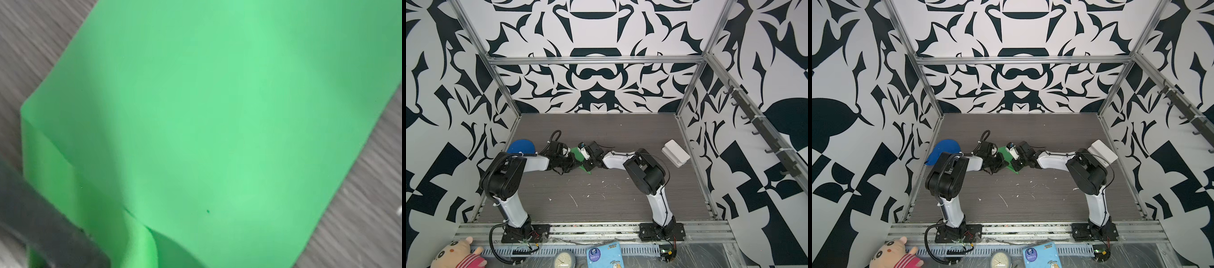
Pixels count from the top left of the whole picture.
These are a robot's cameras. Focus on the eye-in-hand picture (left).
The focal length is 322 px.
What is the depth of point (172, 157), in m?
0.104
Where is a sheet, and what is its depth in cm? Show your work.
Pixel: (245, 80)
Endpoints: (46, 76), (313, 231)
Span in pixels = sqrt((313 - 46)**2 + (231 - 76)**2) = 309 px
Physical span ~ 10.0 cm
Depth = focal length * physical span / span in pixels = 322 * 10.0 / 309 = 10.4 cm
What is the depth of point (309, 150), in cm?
10.0
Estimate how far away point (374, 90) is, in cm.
10.0
